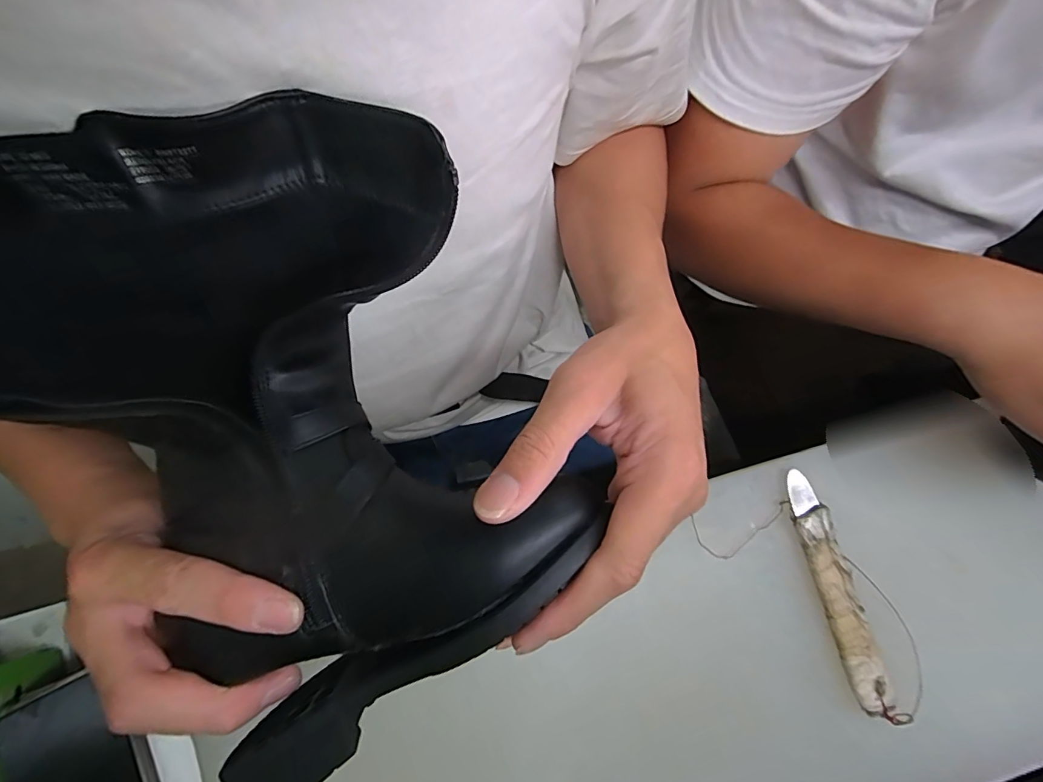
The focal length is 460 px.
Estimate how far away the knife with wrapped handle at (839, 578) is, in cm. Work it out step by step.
Edges: (795, 468), (882, 716)
Actual span ≈ 18.9 cm
Apparent span = √((882 − 795)² + (716 − 468)²) = 263 px
Distance from the camera = focal length × actual span / apparent span = 460 × 18.9 / 263 = 33.1 cm
